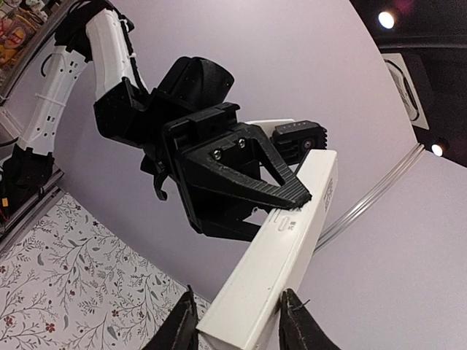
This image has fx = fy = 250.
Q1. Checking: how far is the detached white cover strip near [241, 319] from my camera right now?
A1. ~7.8 centimeters

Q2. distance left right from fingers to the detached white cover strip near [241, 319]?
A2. 0.1 centimeters right

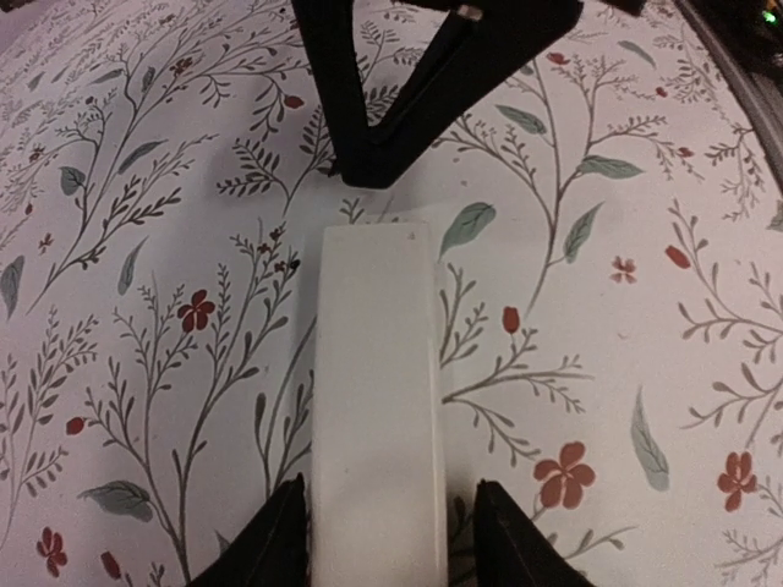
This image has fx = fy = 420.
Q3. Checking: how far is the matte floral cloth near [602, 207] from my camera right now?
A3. ~13.5 centimeters

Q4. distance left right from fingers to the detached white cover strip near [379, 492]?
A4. 0.2 centimeters left

